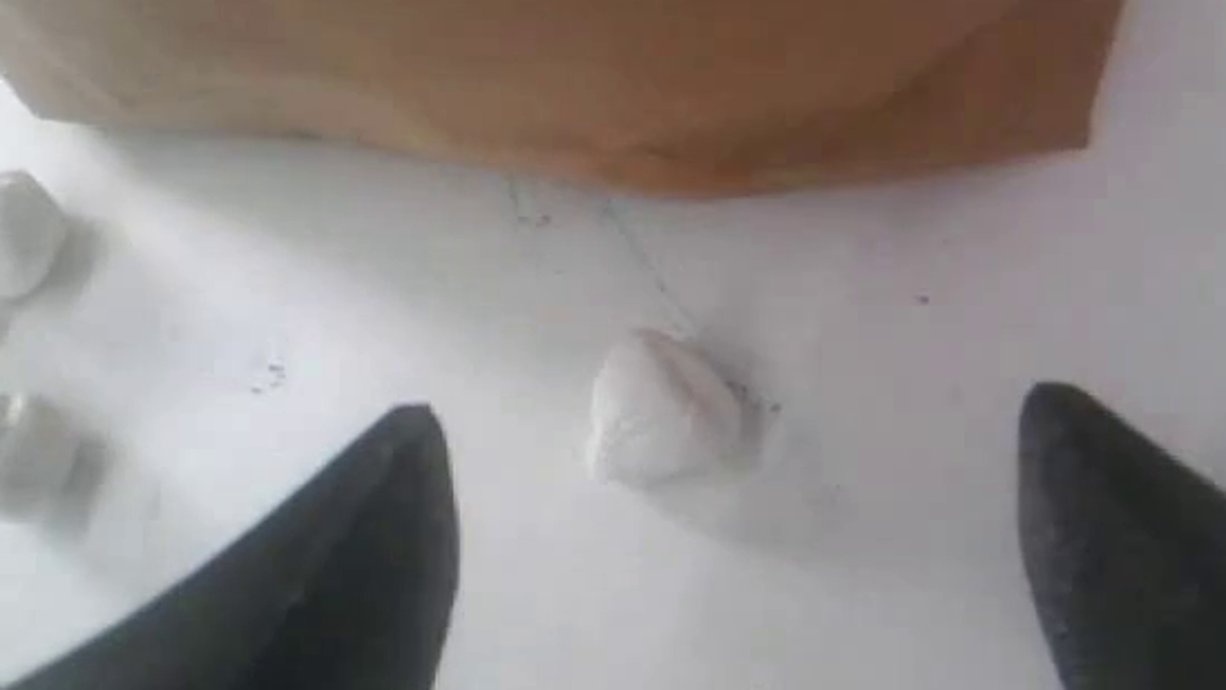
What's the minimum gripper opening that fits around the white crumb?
1 inch
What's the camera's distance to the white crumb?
7 inches
